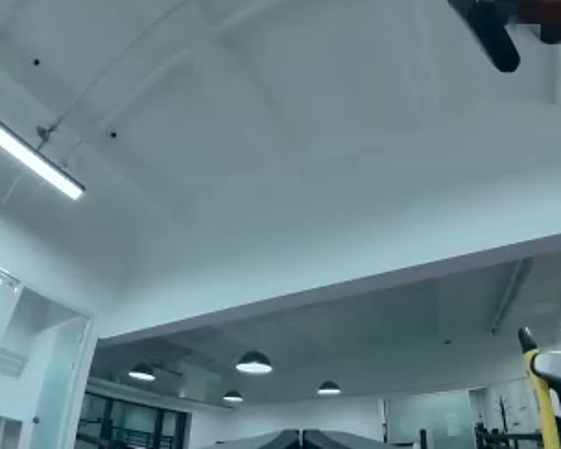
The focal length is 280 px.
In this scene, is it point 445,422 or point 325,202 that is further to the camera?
point 445,422

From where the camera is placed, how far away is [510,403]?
445.3 cm

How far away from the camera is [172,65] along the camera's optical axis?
2.42 metres

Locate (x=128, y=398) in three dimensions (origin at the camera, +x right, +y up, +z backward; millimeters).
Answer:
(-3758, -3895, -5352)

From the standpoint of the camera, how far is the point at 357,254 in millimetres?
1891

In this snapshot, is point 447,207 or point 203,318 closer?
point 447,207

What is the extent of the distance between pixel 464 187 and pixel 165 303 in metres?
2.86

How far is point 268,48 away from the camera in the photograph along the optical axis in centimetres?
233.7

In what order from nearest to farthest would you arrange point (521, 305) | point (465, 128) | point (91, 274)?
1. point (465, 128)
2. point (91, 274)
3. point (521, 305)

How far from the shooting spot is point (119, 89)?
2.51 meters

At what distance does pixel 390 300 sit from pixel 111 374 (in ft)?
20.37

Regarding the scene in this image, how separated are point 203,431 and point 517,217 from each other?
27.624 feet

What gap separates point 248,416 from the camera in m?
6.18

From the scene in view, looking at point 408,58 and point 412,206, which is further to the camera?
point 408,58

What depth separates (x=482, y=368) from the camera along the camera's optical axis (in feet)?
16.25

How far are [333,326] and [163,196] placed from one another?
4.19 metres

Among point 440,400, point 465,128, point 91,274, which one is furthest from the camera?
point 440,400

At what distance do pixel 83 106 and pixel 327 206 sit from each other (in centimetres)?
260.0

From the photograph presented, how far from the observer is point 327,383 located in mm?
5781

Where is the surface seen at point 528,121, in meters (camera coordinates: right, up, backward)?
(2.141, 1.066, -2.004)

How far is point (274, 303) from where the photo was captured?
2.07 metres

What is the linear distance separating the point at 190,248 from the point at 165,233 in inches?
29.66

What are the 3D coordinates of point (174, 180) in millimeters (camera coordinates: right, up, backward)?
(-1238, 550, -3293)
